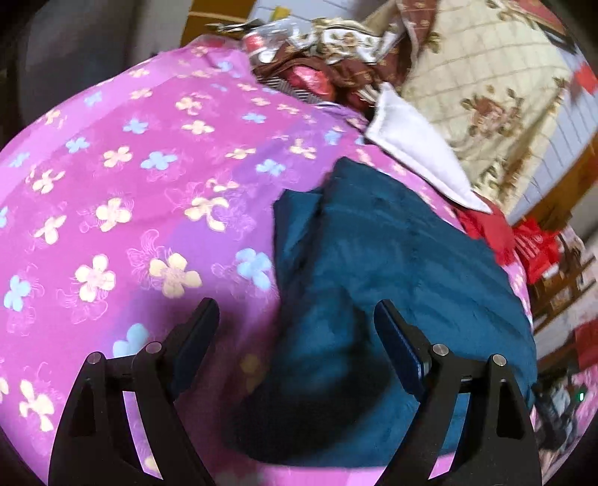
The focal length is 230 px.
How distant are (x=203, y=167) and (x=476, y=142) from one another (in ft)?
3.098

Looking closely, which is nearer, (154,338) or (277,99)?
(154,338)

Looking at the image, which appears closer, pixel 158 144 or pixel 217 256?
pixel 217 256

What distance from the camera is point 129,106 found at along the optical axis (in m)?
0.239

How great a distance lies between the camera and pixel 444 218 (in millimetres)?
450

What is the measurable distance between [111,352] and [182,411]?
0.066 meters

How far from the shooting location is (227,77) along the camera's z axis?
0.419 m

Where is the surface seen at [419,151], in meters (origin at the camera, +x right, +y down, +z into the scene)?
(0.308, -0.232, 0.480)

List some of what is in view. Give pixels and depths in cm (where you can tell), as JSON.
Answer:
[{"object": "white pillow", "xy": [415, 150], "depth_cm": 47.8}, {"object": "dark teal quilted jacket", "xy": [392, 277]}, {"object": "pink flowered bedspread", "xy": [131, 209], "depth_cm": 17.5}]

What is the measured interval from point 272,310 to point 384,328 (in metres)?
0.110

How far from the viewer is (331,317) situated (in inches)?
4.93

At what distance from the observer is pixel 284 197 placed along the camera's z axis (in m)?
0.227

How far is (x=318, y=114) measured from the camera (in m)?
0.466

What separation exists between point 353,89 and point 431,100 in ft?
1.154

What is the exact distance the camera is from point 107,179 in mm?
177

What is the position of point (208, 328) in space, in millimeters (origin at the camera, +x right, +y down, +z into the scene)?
(-39, 37, 92)

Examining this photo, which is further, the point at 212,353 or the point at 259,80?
the point at 259,80

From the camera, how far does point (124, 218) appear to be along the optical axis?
0.167 m
